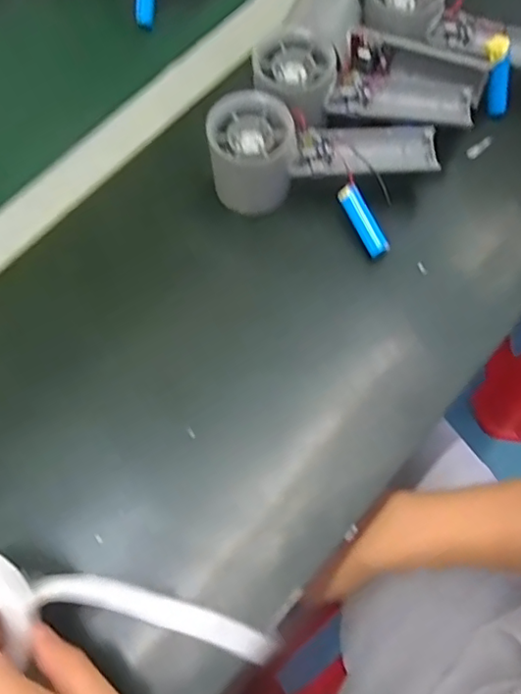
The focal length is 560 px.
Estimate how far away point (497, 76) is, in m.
0.41
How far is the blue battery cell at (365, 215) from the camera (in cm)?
40.1
